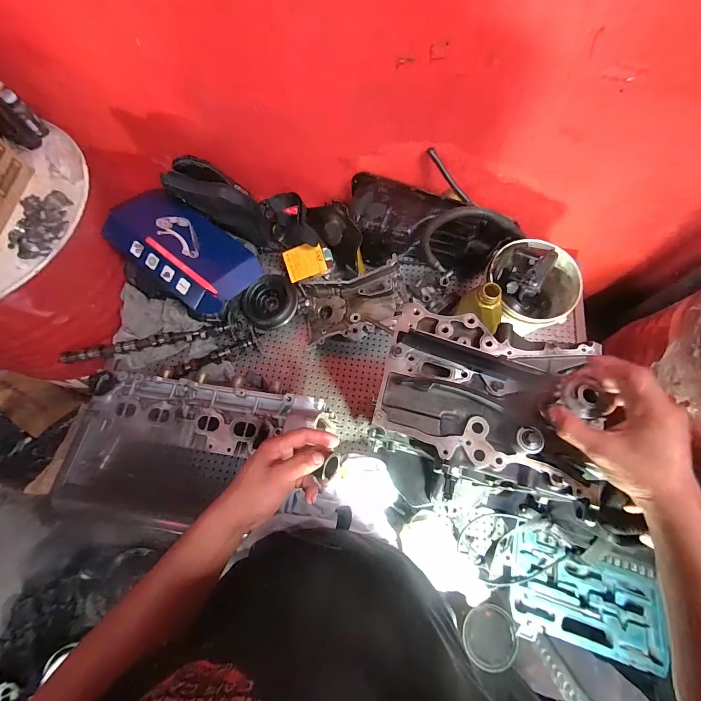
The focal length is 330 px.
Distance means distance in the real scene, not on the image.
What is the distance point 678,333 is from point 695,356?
0.267 ft

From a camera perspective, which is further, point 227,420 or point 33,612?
point 33,612

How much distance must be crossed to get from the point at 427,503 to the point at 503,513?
163 millimetres

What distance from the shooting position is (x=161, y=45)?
0.726 m

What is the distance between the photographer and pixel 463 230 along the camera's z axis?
2.659 feet

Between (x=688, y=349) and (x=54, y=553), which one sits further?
(x=54, y=553)

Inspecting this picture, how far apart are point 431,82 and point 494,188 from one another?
299 millimetres

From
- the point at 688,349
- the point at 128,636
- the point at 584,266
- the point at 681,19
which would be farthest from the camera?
the point at 584,266

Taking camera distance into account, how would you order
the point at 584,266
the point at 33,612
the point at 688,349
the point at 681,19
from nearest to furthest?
the point at 681,19 → the point at 688,349 → the point at 584,266 → the point at 33,612

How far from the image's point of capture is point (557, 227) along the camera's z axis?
2.888 feet

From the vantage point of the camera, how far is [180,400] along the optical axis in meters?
0.619

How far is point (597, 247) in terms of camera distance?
2.981ft

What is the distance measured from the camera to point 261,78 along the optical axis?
0.764 m

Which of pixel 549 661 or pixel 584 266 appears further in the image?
pixel 584 266

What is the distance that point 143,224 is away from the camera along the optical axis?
29.13 inches

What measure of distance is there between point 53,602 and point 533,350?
1.723m

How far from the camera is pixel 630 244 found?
880 mm

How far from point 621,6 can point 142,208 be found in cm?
94.8

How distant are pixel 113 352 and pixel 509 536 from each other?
1.022m

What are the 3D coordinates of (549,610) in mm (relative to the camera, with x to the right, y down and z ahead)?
(381, 498, 631)

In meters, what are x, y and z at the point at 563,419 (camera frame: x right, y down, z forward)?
(0.217, 0.070, 0.335)

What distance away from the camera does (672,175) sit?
0.718m

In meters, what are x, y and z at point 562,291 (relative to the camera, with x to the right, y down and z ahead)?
(0.508, -0.142, 0.789)
